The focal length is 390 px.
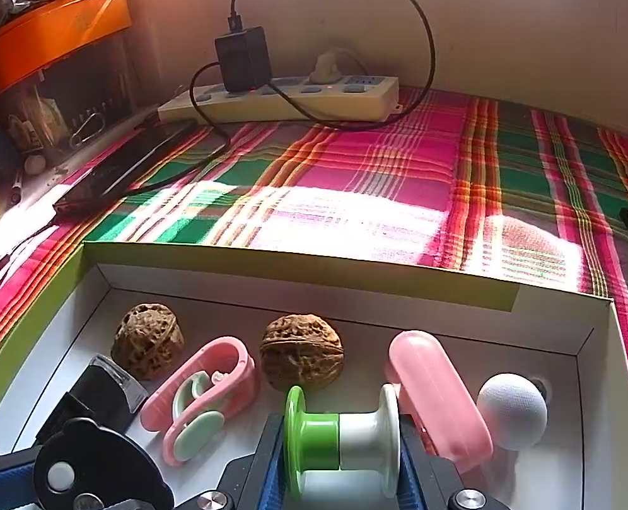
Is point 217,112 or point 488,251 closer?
point 488,251

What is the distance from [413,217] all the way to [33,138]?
1.639ft

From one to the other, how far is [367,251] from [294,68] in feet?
1.155

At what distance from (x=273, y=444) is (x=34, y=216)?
35.9 cm

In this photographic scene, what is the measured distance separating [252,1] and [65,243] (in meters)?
0.356

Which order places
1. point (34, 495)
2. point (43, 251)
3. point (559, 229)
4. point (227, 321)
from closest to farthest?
point (34, 495) → point (227, 321) → point (559, 229) → point (43, 251)

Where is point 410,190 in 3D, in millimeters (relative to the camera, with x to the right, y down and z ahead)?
(59, -42, 236)

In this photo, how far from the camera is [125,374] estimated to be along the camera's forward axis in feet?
0.434

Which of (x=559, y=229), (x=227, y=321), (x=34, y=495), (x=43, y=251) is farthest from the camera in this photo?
(x=43, y=251)

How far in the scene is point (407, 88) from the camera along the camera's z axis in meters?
0.403

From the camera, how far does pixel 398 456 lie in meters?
0.087

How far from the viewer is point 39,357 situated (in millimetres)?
150

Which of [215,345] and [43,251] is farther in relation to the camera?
[43,251]

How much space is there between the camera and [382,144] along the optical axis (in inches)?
11.54

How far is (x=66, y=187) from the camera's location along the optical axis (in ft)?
1.130

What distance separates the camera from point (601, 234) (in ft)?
0.625

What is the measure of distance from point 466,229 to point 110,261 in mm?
191

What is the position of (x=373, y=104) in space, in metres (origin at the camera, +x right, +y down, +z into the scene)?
(0.049, -0.133, 0.319)

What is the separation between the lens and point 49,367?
15.6cm

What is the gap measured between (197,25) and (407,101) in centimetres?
30.9

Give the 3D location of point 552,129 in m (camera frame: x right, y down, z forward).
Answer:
(0.225, -0.134, 0.314)

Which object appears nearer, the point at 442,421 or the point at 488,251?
the point at 442,421

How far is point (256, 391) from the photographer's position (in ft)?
0.451
